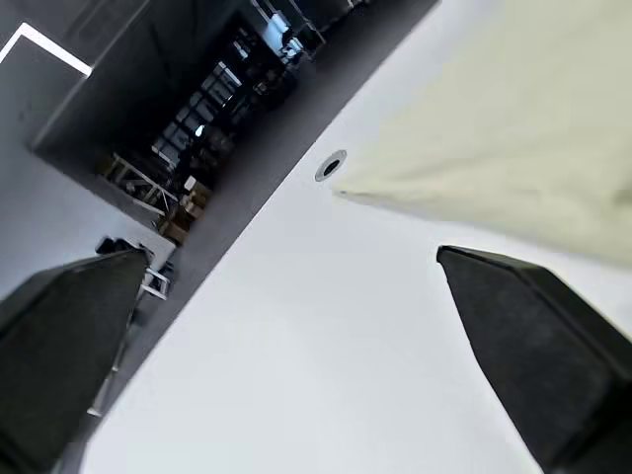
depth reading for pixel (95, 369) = 7.1cm.
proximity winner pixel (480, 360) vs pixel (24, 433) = Pixel (24, 433).
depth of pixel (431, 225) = 24.6cm.
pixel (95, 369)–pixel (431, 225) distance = 23.4cm.
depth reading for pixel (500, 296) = 6.6cm.
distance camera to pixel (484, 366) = 7.8cm.
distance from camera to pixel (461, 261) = 8.0cm.
